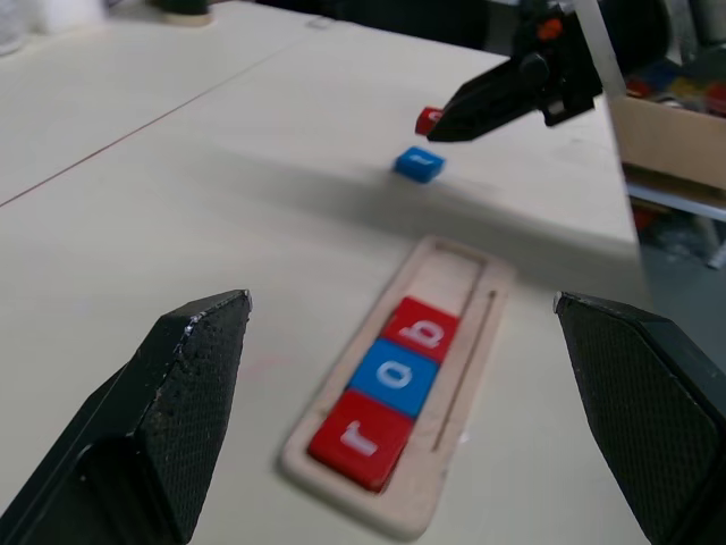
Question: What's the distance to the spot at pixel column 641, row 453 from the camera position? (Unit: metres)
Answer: In camera coordinates, the spot at pixel column 641, row 453 has a depth of 0.072 metres.

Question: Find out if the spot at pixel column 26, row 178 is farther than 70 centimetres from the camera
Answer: No

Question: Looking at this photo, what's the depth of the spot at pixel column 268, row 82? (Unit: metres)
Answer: The distance between the lens and the spot at pixel column 268, row 82 is 0.453 metres.

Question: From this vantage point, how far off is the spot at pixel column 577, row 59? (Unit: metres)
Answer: Seen from the camera, the spot at pixel column 577, row 59 lies at a depth of 0.235 metres.

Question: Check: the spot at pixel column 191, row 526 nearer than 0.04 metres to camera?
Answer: No

